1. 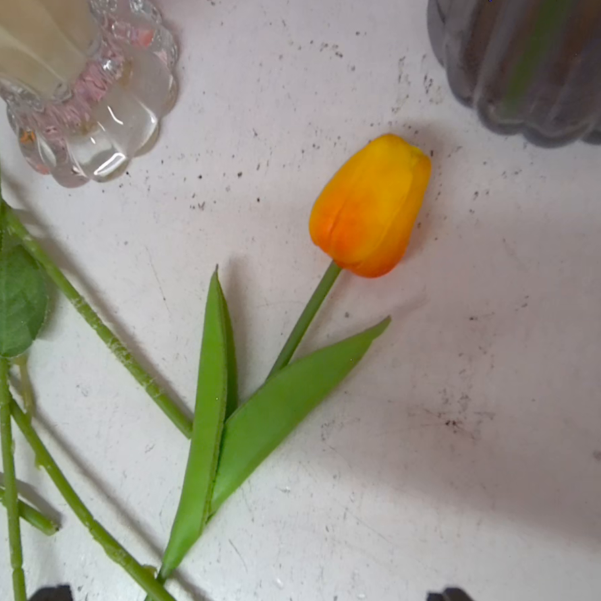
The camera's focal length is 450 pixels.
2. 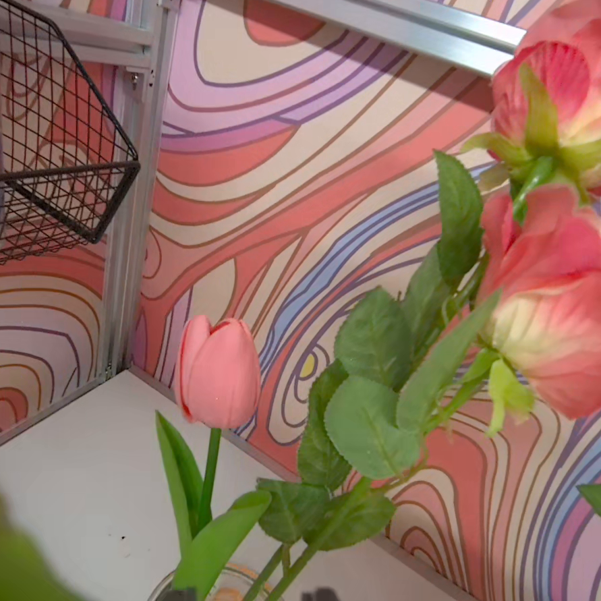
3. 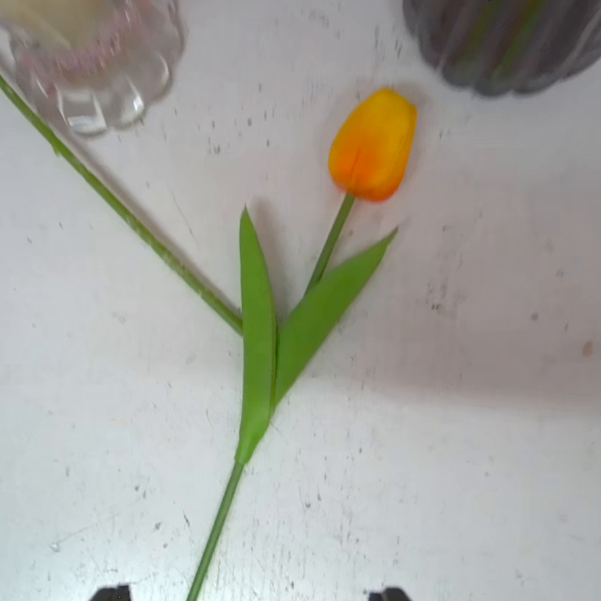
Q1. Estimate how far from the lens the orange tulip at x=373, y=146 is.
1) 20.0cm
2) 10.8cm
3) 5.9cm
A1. 1) 20.0cm

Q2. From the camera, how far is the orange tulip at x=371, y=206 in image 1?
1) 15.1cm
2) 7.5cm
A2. 1) 15.1cm

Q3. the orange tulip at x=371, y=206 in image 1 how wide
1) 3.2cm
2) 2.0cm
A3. 1) 3.2cm

